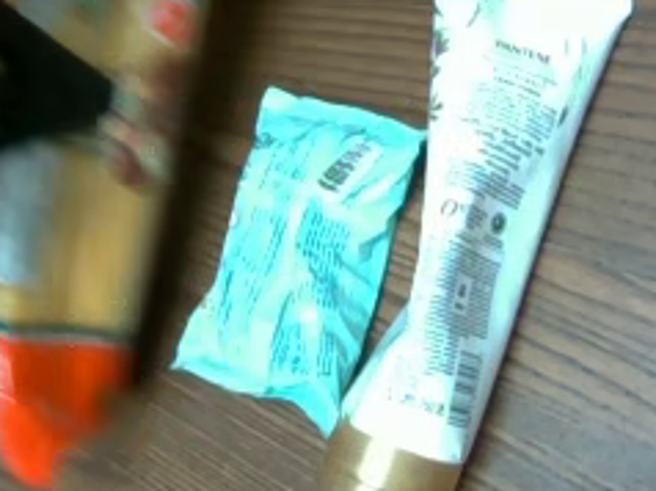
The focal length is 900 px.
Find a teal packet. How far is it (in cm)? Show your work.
Pixel: (279, 318)
Opposite edges: (255, 393), (352, 109)
Span in the image = √((352 - 255)² + (393 - 109)²) = 300 px
Real span ≈ 12.2 cm
Distance from the camera = focal length · real span / span in the image = 900 · 12.2 / 300 = 36.6 cm
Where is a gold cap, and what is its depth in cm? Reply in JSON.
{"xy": [398, 486], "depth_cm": 30.2}
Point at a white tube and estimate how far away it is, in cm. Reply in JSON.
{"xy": [533, 20], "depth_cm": 31.5}
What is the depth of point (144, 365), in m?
0.416
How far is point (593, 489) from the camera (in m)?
0.311
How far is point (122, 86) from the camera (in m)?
0.357
